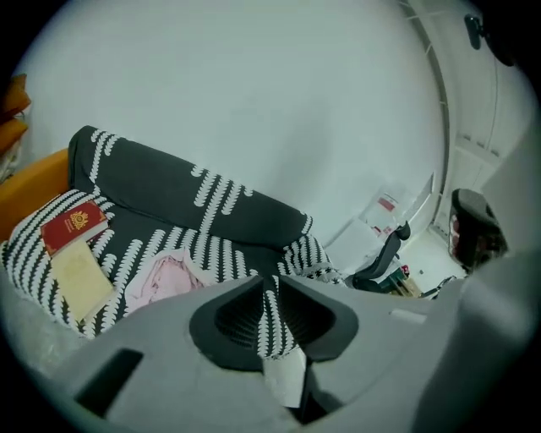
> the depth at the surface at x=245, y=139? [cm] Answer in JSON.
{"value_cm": 52}
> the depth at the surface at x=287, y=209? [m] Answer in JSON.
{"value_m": 0.78}
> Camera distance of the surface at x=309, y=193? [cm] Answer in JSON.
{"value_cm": 79}
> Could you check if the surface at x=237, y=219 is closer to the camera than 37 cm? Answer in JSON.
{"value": false}
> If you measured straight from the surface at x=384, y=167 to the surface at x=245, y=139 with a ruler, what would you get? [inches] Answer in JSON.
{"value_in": 43}
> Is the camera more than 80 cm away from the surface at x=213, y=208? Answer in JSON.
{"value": false}
